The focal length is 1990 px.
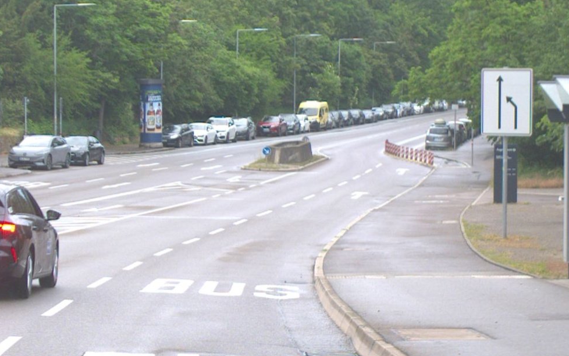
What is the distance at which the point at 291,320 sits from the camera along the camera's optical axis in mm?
22531

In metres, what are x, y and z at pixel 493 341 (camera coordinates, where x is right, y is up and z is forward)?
(1.79, -1.39, 17.20)

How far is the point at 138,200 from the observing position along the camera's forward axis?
65.9 metres

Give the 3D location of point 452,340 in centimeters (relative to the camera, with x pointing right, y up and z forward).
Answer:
(145, -140, 1730)

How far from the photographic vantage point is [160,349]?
17.7m

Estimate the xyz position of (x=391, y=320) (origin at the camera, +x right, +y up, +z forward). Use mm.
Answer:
(1063, -1401, 19837)

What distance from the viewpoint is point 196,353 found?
1741 centimetres

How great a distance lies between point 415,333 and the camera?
18.2 metres

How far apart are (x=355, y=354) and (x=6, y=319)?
388cm

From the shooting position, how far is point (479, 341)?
682 inches

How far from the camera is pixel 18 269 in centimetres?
2338

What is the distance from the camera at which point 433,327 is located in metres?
19.1

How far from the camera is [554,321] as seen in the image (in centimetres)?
1929
